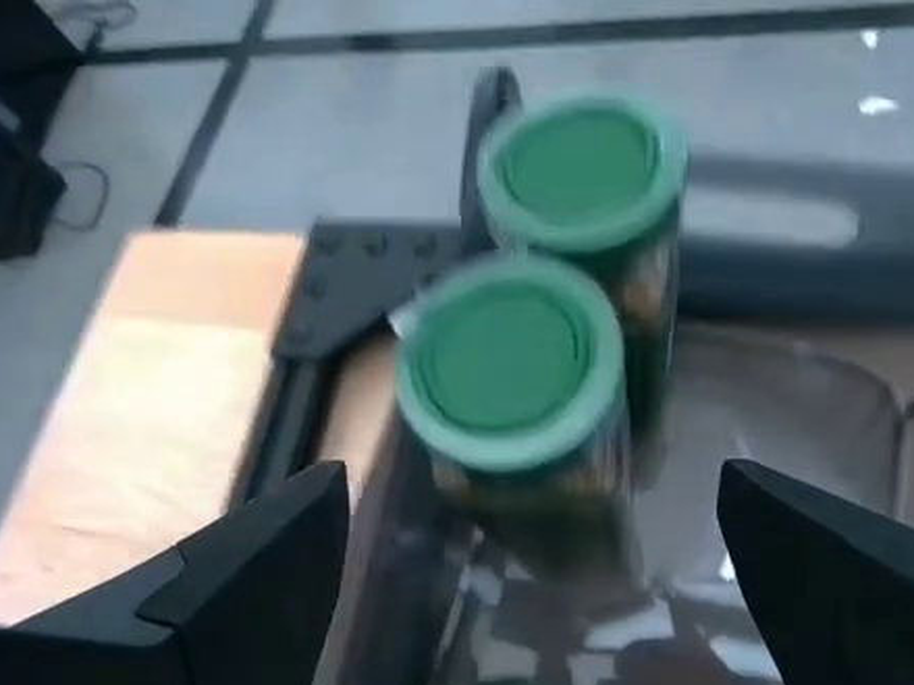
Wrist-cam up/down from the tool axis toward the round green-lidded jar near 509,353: up
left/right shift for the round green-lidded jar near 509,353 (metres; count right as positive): -0.002
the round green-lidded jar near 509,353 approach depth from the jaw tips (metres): 0.025
